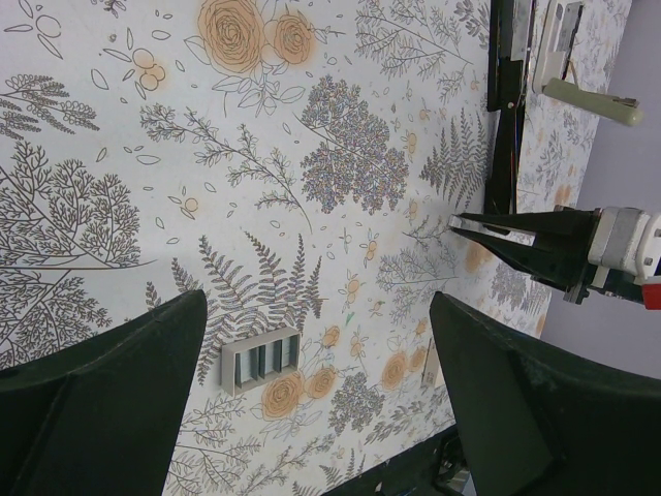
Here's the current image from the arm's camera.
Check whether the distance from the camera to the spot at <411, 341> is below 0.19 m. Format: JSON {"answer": false}
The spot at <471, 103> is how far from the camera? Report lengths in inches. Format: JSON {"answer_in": 15.5}
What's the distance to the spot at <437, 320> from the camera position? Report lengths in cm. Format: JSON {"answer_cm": 14.3}
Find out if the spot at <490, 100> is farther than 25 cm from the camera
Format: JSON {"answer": true}
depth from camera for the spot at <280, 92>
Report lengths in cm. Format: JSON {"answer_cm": 23.9}
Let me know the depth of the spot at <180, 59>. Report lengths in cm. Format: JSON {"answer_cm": 19.5}
